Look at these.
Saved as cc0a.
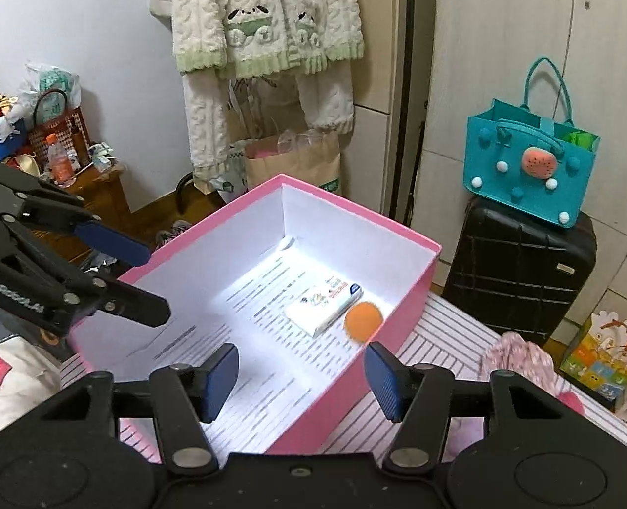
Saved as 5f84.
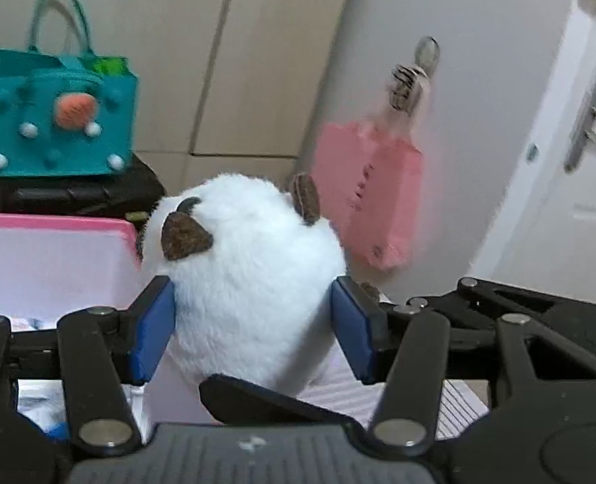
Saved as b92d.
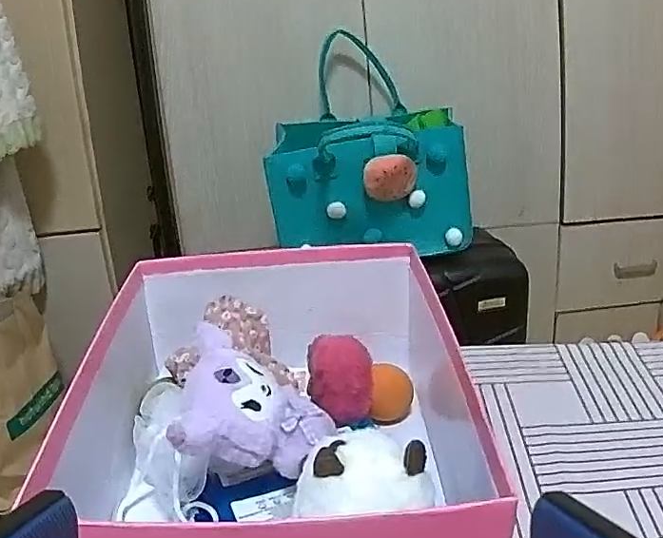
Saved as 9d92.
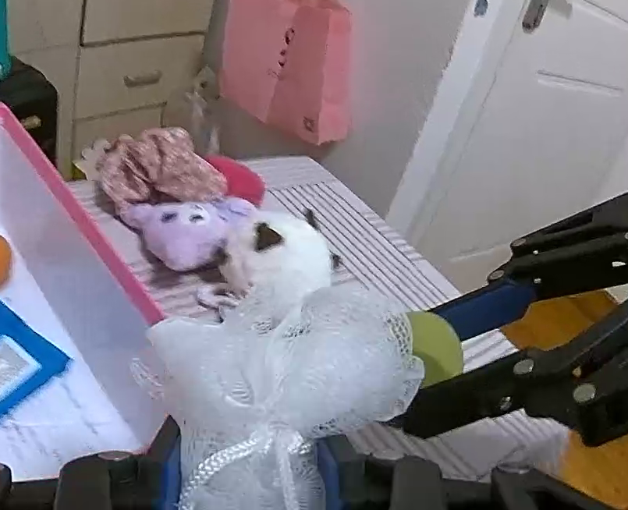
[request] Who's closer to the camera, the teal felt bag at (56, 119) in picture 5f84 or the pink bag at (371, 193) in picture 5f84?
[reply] teal felt bag
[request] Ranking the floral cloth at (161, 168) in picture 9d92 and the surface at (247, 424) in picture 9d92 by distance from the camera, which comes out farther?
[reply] floral cloth at (161, 168) in picture 9d92
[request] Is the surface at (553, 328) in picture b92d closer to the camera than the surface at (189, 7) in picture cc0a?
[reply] no
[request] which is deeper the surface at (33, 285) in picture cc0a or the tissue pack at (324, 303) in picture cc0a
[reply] tissue pack at (324, 303) in picture cc0a
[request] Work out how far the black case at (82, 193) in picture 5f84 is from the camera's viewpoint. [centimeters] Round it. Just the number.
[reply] 85
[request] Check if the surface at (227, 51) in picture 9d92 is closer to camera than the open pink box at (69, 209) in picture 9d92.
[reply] no
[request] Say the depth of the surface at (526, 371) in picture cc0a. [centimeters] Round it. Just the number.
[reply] 26
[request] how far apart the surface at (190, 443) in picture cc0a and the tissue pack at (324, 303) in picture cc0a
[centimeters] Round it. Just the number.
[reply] 32
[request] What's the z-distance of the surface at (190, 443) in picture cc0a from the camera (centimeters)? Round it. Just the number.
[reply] 6
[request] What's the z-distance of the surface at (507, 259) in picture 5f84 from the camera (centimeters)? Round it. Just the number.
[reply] 99
